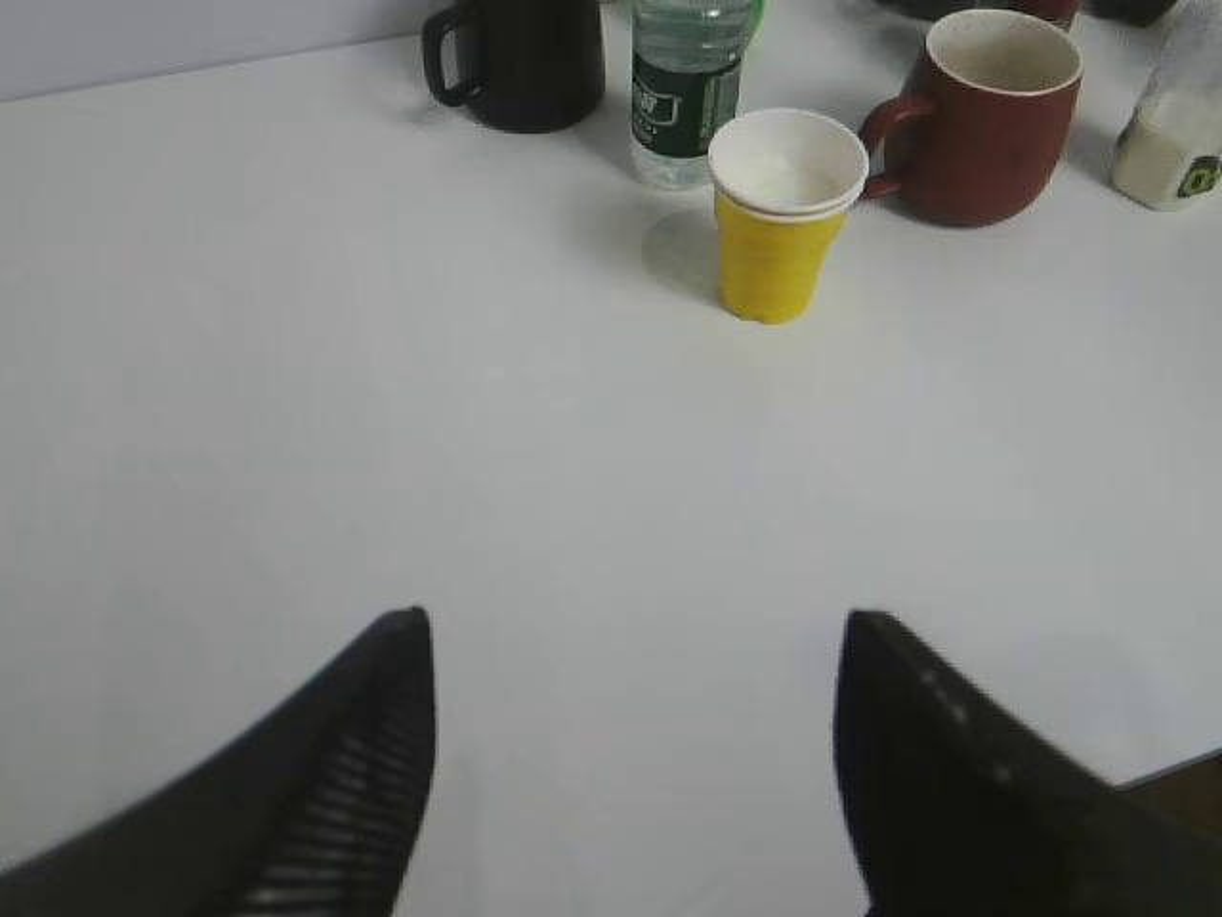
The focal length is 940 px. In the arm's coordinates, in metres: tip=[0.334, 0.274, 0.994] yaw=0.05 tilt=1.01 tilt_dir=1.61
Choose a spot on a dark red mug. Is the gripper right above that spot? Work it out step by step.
Dark red mug: pixel (974, 132)
Going straight down, the gripper lands: below the picture
Gap right in the picture ~ 0.177 m
Gap up in the picture ~ 0.359 m
Picture right, in the arm's axes = (cos(yaw), sin(yaw)) = (cos(0.05), sin(0.05)) = (0.999, 0.050)
Picture up, in the arm's axes = (-sin(yaw), cos(yaw)) = (-0.050, 0.999)
Move = gap right * picture right + gap up * picture up = 0.177 * (0.999, 0.050) + 0.359 * (-0.050, 0.999) = (0.159, 0.367) m
Goal = tip + move = (0.334, 0.274) + (0.159, 0.367) = (0.493, 0.641) m
Distance to move = sqrt(0.159**2 + 0.367**2) = 0.400 m
Lined up (within 0.02 m)? 0.400 >= 0.02, so no
